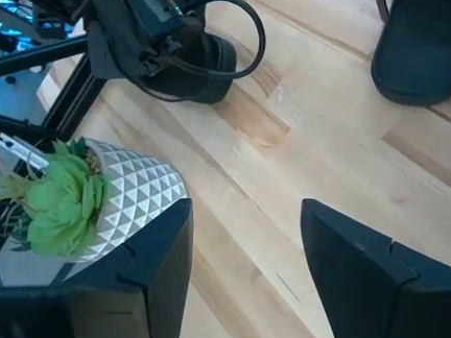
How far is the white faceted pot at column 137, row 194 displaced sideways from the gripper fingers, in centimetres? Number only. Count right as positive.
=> -9.8
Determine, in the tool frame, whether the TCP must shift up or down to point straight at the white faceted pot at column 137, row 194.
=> down
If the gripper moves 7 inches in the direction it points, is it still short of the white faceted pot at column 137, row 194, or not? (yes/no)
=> Yes.
